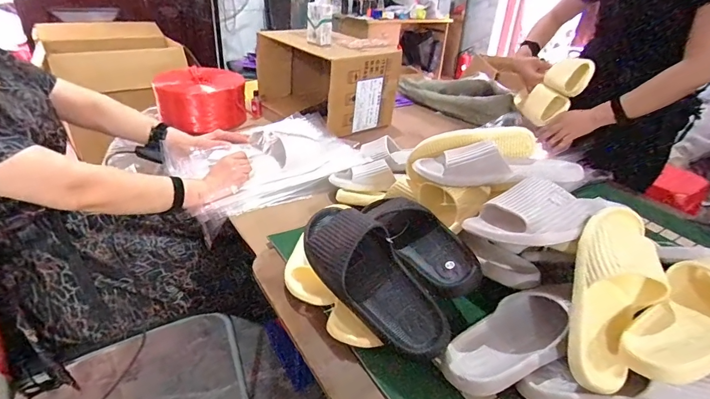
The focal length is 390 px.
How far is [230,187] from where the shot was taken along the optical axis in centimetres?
82.0

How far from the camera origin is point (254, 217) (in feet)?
2.706

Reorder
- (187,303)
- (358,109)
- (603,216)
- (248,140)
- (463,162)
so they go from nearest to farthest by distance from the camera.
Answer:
(603,216) → (463,162) → (187,303) → (248,140) → (358,109)

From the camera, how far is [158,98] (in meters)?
1.110

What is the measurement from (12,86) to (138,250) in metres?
0.375

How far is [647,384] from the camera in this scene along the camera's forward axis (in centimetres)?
45.7

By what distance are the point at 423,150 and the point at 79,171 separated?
603 mm

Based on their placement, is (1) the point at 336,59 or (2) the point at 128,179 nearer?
(2) the point at 128,179

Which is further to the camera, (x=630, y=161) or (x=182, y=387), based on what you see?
(x=182, y=387)

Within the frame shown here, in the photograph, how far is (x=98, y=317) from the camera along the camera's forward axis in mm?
748

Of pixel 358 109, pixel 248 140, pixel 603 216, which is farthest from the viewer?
pixel 358 109

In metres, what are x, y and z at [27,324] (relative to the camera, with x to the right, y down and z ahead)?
(-0.594, 0.227, 0.712)

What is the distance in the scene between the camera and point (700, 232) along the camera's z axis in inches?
40.88

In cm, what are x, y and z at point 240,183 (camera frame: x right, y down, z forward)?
(-24.9, -3.6, 85.2)

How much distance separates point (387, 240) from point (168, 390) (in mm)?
1000

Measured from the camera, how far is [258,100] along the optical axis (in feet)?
4.144

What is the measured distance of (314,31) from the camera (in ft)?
3.752

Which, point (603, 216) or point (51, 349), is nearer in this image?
point (603, 216)

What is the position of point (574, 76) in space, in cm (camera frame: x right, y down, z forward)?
(57.4, -32.1, 102.5)

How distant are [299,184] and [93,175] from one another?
396mm

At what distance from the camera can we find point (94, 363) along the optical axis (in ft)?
4.010

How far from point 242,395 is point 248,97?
883 millimetres

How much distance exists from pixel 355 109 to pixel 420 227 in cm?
64.4
